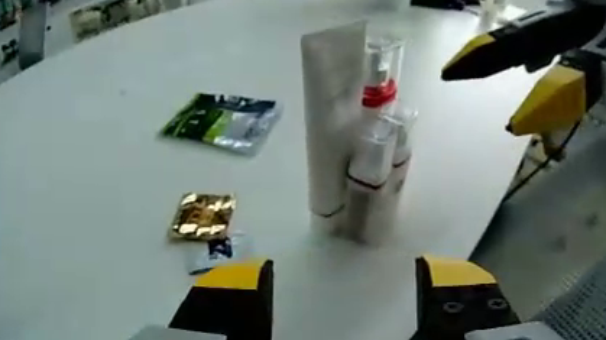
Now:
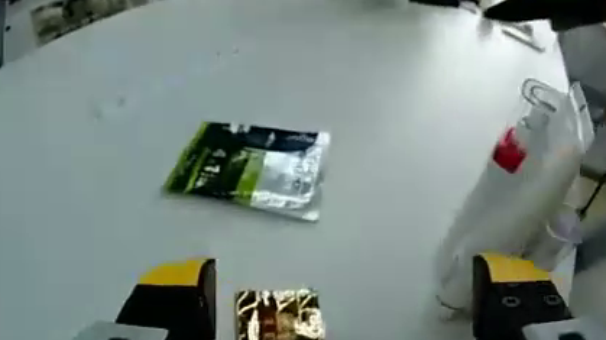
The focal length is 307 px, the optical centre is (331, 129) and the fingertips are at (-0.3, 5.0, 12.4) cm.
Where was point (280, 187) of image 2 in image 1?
[237, 133]
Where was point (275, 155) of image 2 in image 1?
[240, 114]
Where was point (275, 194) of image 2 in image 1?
[232, 138]
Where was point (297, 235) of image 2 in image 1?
[240, 163]
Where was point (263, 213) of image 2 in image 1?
[221, 149]
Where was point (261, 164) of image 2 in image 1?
[229, 119]
